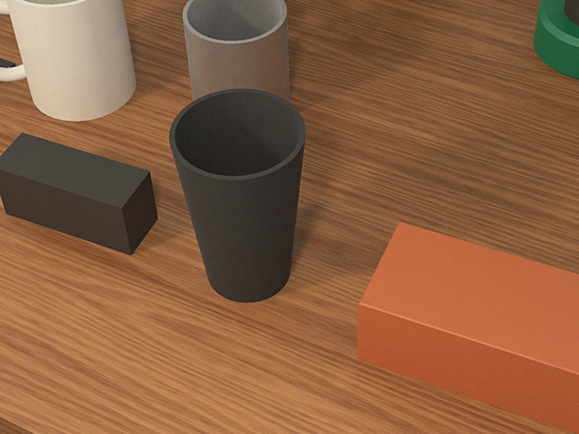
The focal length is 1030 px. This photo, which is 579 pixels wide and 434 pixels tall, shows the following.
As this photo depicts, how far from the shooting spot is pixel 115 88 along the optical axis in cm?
73.3

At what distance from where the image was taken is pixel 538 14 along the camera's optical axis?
2.494 feet

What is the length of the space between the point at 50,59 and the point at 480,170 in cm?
30.0

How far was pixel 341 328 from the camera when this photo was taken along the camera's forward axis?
0.604 meters

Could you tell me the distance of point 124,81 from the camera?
0.738 m

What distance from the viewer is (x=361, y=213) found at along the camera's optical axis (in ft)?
2.192

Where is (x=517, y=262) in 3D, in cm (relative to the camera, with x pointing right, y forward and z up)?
(12.6, 56.7, -2.5)

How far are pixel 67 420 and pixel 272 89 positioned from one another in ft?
0.885

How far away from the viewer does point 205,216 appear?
56.1 centimetres

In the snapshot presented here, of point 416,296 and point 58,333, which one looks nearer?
point 416,296

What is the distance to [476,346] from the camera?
53.4 cm

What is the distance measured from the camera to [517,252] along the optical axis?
0.641m

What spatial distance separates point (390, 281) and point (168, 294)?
0.145 metres

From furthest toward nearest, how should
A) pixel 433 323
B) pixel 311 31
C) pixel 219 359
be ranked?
pixel 311 31 > pixel 219 359 > pixel 433 323

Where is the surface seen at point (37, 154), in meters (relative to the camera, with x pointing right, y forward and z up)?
(-0.160, 0.651, 0.040)

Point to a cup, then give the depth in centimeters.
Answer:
(242, 206), 54.6 centimeters

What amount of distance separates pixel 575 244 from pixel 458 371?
14.2 cm

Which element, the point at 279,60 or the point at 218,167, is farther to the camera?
the point at 279,60
